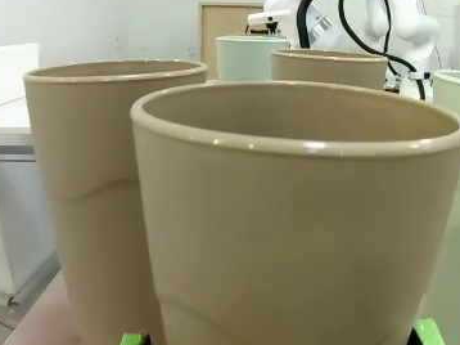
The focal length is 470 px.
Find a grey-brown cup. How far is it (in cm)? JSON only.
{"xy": [298, 200], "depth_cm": 8.3}
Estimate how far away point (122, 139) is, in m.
0.186
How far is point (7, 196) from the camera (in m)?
1.803
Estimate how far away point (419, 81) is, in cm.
170.0
